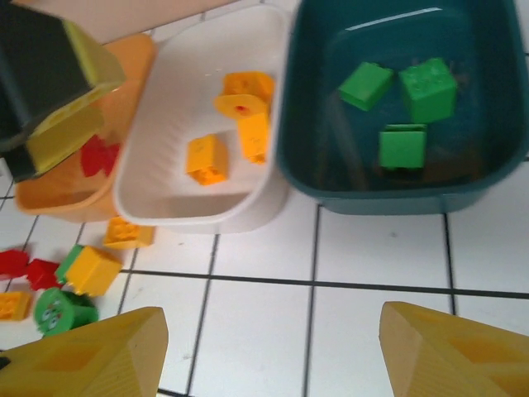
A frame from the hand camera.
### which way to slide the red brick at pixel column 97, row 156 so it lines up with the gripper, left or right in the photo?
right

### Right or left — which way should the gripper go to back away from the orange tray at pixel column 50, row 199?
right

